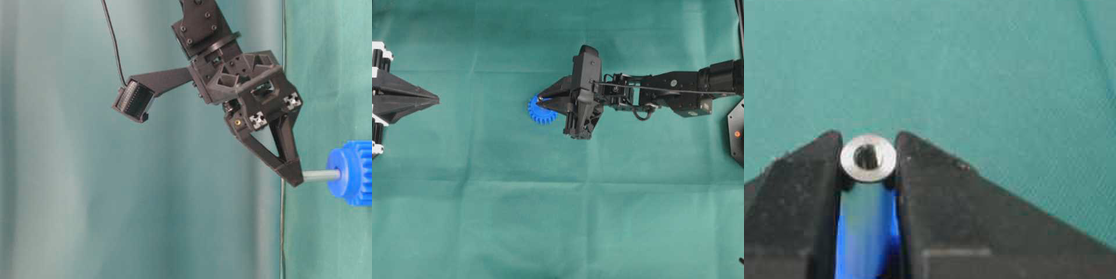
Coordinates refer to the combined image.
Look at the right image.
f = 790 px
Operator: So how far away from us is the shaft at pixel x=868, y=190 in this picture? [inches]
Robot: 5.7
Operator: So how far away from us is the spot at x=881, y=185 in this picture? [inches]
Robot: 5.7
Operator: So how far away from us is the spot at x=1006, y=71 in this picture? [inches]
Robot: 11.2
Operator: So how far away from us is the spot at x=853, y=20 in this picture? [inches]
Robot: 11.5
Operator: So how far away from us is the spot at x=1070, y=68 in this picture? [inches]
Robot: 11.3
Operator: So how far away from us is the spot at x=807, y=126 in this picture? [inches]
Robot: 10.6
